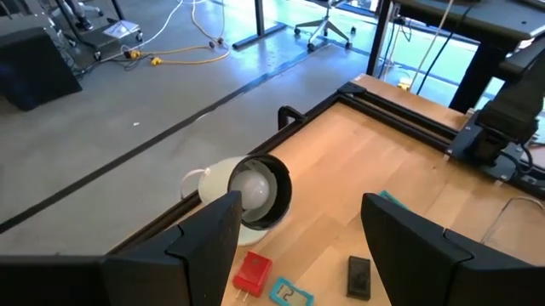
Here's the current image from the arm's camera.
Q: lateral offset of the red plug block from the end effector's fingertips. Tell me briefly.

1.9 inches left.

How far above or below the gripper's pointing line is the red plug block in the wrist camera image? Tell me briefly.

10.6 inches down.

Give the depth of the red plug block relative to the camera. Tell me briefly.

Roughly 17.0 inches from the viewpoint.

